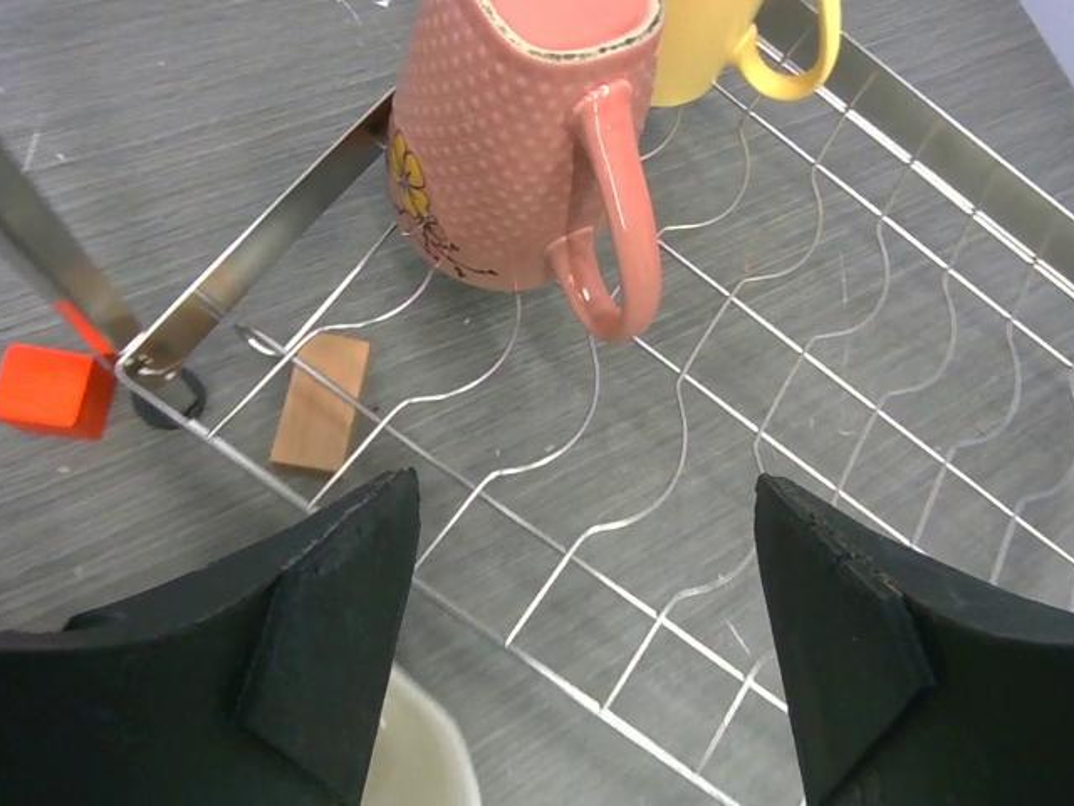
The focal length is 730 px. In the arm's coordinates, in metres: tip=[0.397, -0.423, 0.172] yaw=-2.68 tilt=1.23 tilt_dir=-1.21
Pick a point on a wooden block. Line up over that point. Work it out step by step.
Wooden block: pixel (51, 395)
Spot straight below the gripper: (483, 577)
Error right in the image ≈ -0.149 m
Error up in the image ≈ 0.051 m
Image right, in the arm's axes = (cos(yaw), sin(yaw)) = (cos(-2.68), sin(-2.68)) = (-0.895, -0.445)
Image up, in the arm's axes = (-sin(yaw), cos(yaw)) = (0.445, -0.895)
Move = error right × image right + error up × image up = -0.149 × (-0.895, -0.445) + 0.051 × (0.445, -0.895) = (0.156, 0.021) m
Target = tip + move = (0.397, -0.423) + (0.156, 0.021) = (0.553, -0.402) m
Distance to move = √(0.156² + 0.021²) = 0.157 m
Already lined up (within 0.02 m)? 0.157 ≥ 0.02, so no
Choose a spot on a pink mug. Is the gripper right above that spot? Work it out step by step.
Pink mug: pixel (526, 76)
Spot straight below the gripper: (483, 577)
Error right in the image ≈ -0.016 m (measured parallel to the ground, though from here the point appears right of the landing spot)
Error up in the image ≈ 0.100 m
Image right, in the arm's axes = (cos(yaw), sin(yaw)) = (cos(-2.68), sin(-2.68)) = (-0.895, -0.445)
Image up, in the arm's axes = (-sin(yaw), cos(yaw)) = (0.445, -0.895)
Move = error right × image right + error up × image up = -0.016 × (-0.895, -0.445) + 0.100 × (0.445, -0.895) = (0.059, -0.082) m
Target = tip + move = (0.397, -0.423) + (0.059, -0.082) = (0.456, -0.505) m
Distance to move = √(0.059² + (-0.082)²) = 0.101 m
Lined up (within 0.02 m)? 0.101 ≥ 0.02, so no
